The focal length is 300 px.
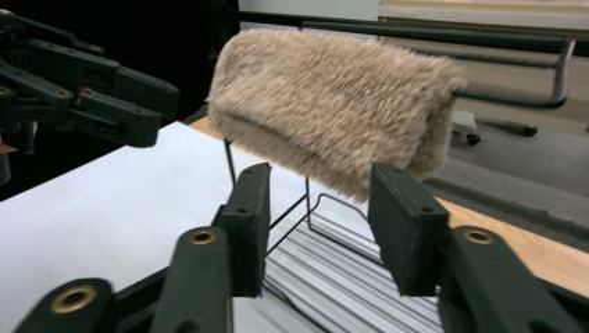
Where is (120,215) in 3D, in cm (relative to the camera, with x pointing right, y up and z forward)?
(-26.6, -7.6, 45.9)

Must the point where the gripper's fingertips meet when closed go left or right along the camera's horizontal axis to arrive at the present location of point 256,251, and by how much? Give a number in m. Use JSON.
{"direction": "left", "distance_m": 0.018}

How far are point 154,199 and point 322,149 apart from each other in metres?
0.424

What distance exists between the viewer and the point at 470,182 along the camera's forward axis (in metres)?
1.389

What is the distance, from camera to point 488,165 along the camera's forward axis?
4.853ft

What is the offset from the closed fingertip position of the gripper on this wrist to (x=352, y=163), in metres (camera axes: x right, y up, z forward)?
(0.017, 0.008, 0.023)

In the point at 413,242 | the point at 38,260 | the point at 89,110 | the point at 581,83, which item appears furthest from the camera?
the point at 581,83

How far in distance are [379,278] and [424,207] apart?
313 mm

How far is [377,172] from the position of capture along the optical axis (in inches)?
3.60

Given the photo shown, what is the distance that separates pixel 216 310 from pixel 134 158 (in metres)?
0.618

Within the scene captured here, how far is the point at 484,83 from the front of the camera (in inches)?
46.86

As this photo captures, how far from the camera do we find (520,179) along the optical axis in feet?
4.539

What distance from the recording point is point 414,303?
12.67 inches

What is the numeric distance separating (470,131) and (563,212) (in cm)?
57.3

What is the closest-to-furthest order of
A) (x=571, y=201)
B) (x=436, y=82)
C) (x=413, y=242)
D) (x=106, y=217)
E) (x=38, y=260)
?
(x=413, y=242)
(x=436, y=82)
(x=38, y=260)
(x=106, y=217)
(x=571, y=201)

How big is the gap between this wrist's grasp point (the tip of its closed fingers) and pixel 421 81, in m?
0.061

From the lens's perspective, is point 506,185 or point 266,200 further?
point 506,185

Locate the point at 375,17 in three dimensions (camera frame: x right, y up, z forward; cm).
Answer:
(34.8, 63.4, 127.8)

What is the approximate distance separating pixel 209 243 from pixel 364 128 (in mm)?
93

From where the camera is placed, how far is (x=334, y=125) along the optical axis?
0.142 metres

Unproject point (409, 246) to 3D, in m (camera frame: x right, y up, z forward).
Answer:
(0.027, -0.019, 0.070)

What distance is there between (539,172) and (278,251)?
156.1cm

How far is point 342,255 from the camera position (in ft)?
1.237

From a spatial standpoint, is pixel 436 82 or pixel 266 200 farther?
pixel 436 82

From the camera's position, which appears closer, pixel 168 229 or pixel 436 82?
pixel 436 82

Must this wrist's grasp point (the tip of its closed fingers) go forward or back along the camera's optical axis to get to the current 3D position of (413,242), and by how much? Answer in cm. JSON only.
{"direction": "back", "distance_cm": 4.4}

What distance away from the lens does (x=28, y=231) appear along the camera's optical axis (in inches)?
17.49
